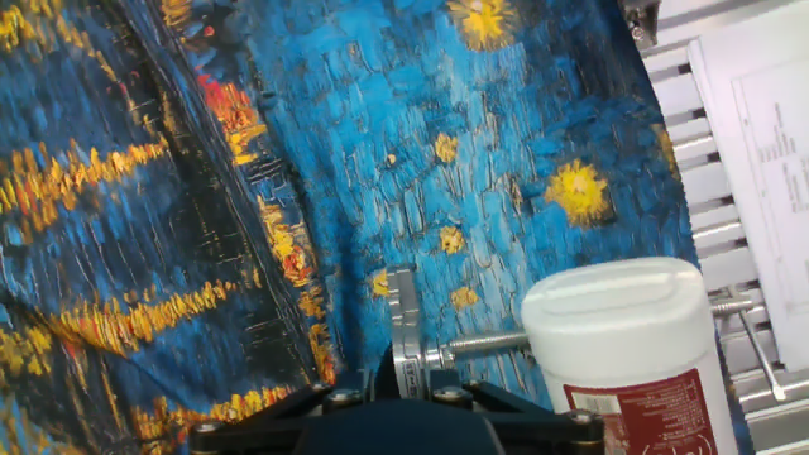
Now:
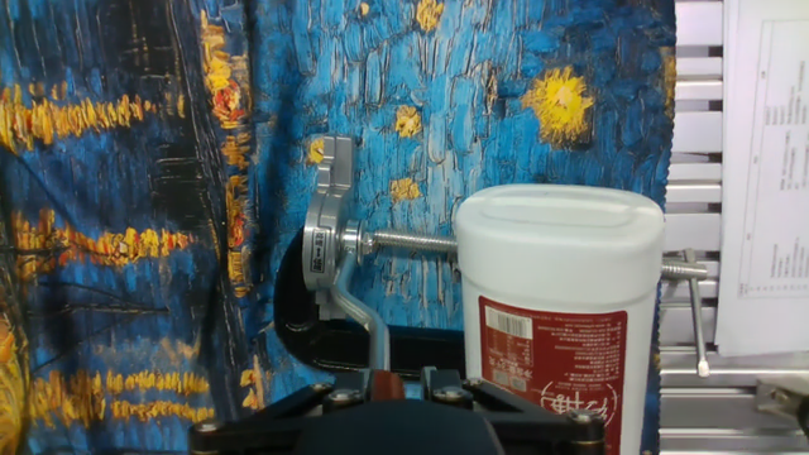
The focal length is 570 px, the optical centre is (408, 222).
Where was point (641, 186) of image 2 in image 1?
[670, 241]
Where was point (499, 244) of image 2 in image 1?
[569, 337]
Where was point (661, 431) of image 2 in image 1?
out of view
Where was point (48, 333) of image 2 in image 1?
out of view
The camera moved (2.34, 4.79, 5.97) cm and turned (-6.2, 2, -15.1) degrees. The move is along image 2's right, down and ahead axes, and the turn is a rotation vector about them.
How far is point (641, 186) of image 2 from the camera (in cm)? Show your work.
Same point in image 1: (670, 241)
Lens distortion: small
Corrected for the turn = (670, 241) rotated by (6.2, -2, 15.1) degrees = (640, 244)
Disparity in y = 244 − 186 = 58 px
Pixels from centre = 244 − 222 = 22 px
Depth = (focal length × move down − pixels from centre × move ahead) ÷ disparity = (570 × 4.79 − 22 × 5.97) ÷ 58 = (2730.3 − 131.34) ÷ 58 = 2598.96 ÷ 58 = 44.8 cm
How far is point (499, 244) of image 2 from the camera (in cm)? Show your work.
Same point in image 1: (569, 337)
Lens distortion: small
Corrected for the turn = (569, 337) rotated by (6.2, -2, 15.1) degrees = (519, 308)
Disparity in y = 308 − 244 = 64 px
Pixels from centre = 308 − 222 = 86 px
Depth = (focal length × move down − pixels from centre × move ahead) ÷ disparity = (570 × 4.79 − 86 × 5.97) ÷ 64 = (2730.3 − 513.42) ÷ 64 = 2216.88 ÷ 64 = 34.6 cm
